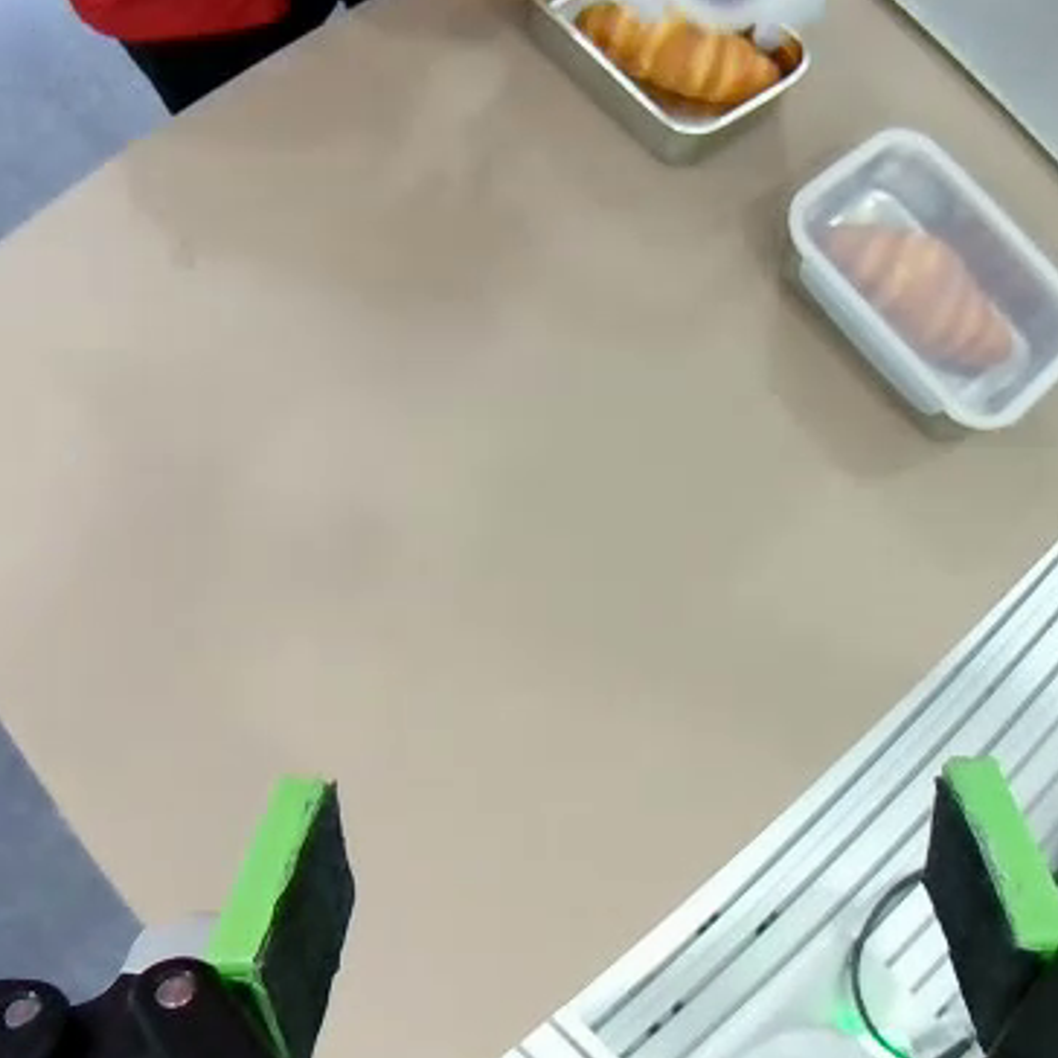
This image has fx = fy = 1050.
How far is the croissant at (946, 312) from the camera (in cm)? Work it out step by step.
True size ~ 12.7 cm
Edge pixels: (864, 225), (995, 365)
Size in the image = sqrt((995 - 864)**2 + (365 - 225)**2) = 192 px
Depth = focal length * true size / size in the image = 1050 * 12.7 / 192 = 69.5 cm
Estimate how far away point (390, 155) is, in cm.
65.2
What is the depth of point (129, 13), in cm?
67.8
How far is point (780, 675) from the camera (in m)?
0.606
